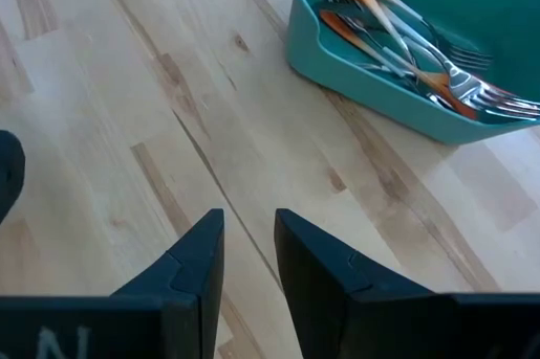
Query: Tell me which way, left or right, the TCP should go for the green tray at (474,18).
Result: right
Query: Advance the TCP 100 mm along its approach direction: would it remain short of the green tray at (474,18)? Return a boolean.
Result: True
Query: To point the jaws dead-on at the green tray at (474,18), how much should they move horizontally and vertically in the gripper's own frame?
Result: 212 mm to the right / 77 mm up
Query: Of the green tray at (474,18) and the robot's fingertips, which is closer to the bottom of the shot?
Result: The robot's fingertips
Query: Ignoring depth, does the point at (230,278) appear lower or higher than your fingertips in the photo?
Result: Lower
